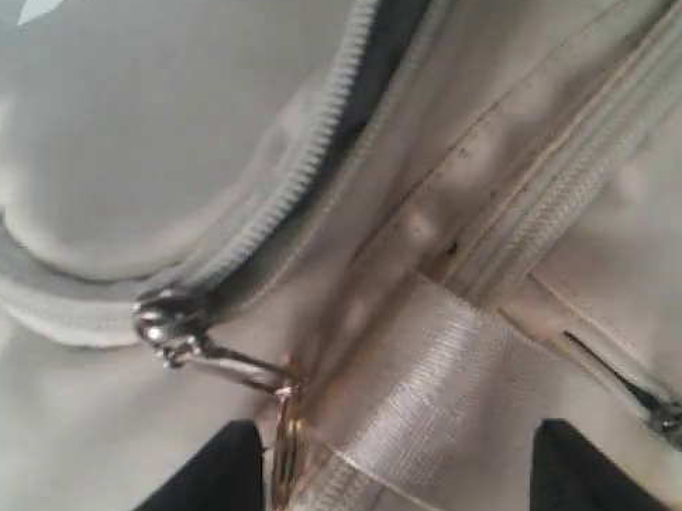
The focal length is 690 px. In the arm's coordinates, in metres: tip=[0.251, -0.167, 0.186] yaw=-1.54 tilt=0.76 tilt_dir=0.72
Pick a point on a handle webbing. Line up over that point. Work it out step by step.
Handle webbing: pixel (431, 401)
Where the gripper would land: (443, 466)
Gap right in the image ≈ -0.001 m
Gap up in the image ≈ 0.012 m
Image right, in the arm's axes = (cos(yaw), sin(yaw)) = (cos(-1.54), sin(-1.54)) = (0.031, -1.000)
Image up, in the arm's axes = (-sin(yaw), cos(yaw)) = (1.000, 0.031)
Move = gap right × image right + gap up × image up = -0.001 × (0.031, -1.000) + 0.012 × (1.000, 0.031) = (0.012, 0.001) m
Target = tip + move = (0.251, -0.167) + (0.012, 0.001) = (0.263, -0.166) m
Length of the move = √(0.012² + 0.001²) = 0.012 m
Already lined up (within 0.02 m)? 0.012 < 0.02, so yes
